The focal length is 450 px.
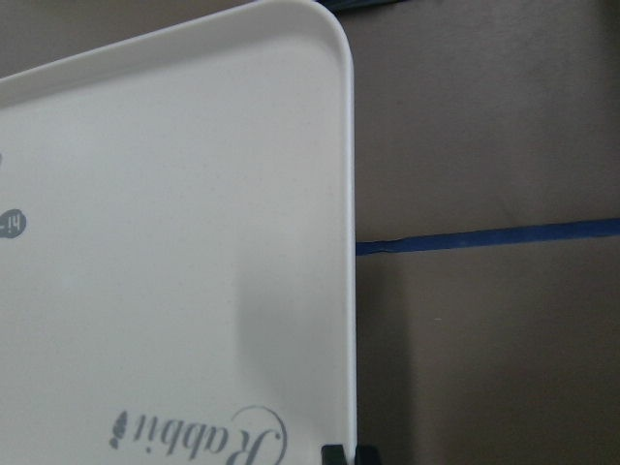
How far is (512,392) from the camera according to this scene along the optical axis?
27.3cm

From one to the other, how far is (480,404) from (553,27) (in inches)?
9.51

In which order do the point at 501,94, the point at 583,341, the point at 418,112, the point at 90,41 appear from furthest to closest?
the point at 90,41 → the point at 418,112 → the point at 501,94 → the point at 583,341

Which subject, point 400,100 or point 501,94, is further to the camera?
point 400,100

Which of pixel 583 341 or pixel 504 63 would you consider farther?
pixel 504 63

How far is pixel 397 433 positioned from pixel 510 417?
7.2 cm

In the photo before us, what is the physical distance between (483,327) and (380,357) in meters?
0.071

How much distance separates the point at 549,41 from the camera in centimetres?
28.2

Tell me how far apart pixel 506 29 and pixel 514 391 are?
23.1cm

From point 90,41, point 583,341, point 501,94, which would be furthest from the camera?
point 90,41

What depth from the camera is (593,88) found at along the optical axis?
0.269m

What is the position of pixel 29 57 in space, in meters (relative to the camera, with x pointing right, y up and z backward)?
(-0.315, 0.194, -0.499)

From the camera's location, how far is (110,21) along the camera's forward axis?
44.8cm

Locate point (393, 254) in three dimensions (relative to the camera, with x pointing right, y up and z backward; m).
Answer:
(0.057, -0.016, -0.310)

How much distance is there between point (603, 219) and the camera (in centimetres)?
26.2

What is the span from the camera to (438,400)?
11.42 inches

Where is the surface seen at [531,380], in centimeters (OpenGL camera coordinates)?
(13.3, -9.0, -27.0)

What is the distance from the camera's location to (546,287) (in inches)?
10.66

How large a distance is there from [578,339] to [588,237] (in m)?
0.060

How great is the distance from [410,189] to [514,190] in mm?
66

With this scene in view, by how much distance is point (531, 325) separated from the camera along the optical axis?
0.894 feet

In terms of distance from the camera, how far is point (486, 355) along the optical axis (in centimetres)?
28.1
